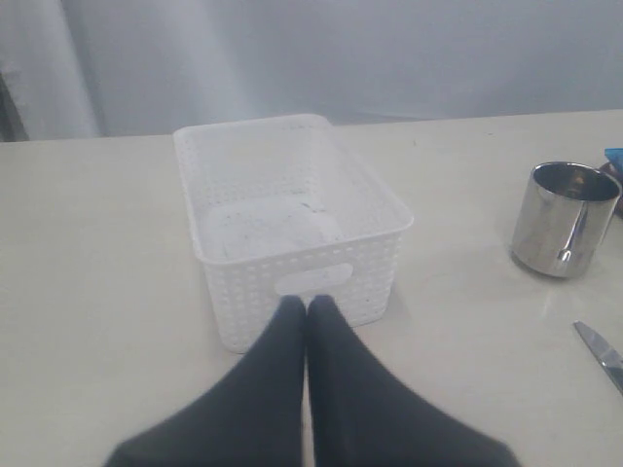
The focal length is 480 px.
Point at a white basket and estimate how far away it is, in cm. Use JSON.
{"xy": [291, 220], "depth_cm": 48.2}
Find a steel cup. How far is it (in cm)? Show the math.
Position in the image: (565, 220)
Opposite edges: (545, 276), (582, 164)
Apparent size = √((582 - 545)² + (276 - 164)²) = 118 px
Actual size ≈ 9.9 cm
Depth = focal length × actual size / apparent size = 480 × 9.9 / 118 = 40.3 cm
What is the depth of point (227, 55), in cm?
78.3
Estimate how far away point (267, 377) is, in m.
0.077
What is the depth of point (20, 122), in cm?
78.6
